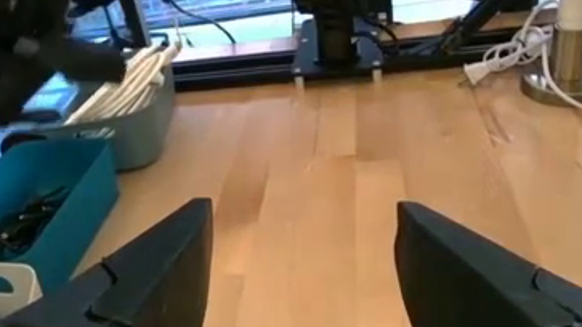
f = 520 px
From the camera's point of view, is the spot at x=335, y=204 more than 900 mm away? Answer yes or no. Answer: no
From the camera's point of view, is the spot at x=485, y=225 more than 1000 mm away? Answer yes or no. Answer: no
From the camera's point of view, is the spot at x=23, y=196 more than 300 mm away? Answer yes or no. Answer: yes
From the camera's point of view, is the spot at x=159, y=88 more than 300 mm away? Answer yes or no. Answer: yes
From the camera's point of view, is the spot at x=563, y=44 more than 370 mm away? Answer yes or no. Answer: yes
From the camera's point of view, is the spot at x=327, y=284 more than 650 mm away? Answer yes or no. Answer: no
